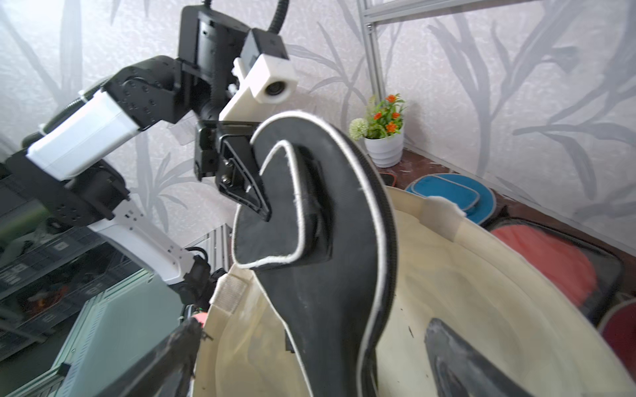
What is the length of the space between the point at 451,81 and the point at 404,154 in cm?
25.5

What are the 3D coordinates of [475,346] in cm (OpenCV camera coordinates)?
(15.3, 12.7, 20.6)

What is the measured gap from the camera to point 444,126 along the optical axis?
643 millimetres

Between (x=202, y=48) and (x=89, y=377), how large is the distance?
2.746ft

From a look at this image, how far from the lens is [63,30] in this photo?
0.505m

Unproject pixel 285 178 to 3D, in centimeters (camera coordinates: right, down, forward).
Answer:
(-2.0, -1.6, 17.6)

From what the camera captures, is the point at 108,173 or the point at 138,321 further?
the point at 138,321

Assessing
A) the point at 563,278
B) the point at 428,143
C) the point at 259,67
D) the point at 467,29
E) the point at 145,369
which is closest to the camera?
the point at 145,369

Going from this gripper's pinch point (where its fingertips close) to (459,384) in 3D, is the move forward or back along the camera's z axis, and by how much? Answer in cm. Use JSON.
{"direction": "back", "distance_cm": 1.8}

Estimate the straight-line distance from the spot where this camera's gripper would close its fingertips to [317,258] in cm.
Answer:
6.7

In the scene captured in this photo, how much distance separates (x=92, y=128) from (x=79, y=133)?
0.067ft

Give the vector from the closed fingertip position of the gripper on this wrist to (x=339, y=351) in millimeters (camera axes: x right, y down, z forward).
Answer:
(19, 46, 58)

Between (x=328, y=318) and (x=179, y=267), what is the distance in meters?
0.449

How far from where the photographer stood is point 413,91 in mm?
681

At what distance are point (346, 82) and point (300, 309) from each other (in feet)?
2.530

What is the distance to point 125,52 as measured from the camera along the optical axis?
557mm

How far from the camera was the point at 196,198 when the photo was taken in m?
0.795

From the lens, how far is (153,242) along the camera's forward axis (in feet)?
1.469

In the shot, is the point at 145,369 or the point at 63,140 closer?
the point at 145,369

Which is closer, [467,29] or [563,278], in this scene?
[563,278]

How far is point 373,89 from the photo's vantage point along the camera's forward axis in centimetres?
81.2

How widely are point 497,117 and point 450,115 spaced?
119 millimetres

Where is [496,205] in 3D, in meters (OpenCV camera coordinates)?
(0.405, 0.012, 0.486)

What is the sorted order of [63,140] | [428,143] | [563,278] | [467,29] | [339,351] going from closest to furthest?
[339,351] → [63,140] → [563,278] → [467,29] → [428,143]

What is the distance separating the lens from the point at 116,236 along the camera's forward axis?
1.319ft

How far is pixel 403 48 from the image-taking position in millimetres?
639

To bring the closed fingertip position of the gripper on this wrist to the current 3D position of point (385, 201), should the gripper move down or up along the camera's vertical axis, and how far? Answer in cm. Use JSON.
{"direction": "up", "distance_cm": 5.0}
